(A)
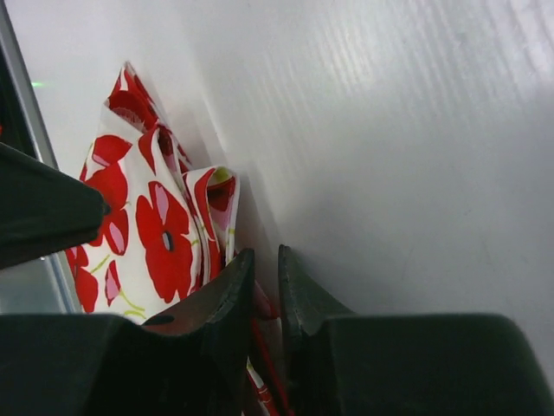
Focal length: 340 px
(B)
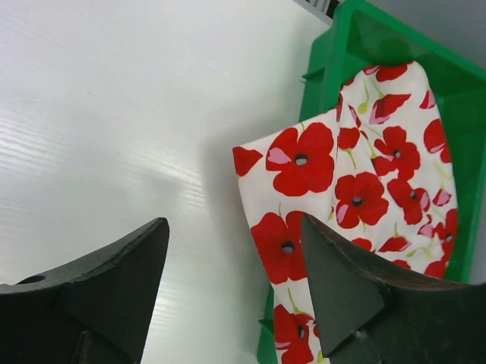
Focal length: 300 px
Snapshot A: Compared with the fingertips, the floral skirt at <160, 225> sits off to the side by 5.4 cm left.
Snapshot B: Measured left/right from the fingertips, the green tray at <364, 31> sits 12.1 cm right.
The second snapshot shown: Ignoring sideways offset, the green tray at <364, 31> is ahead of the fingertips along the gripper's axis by 21.3 cm.
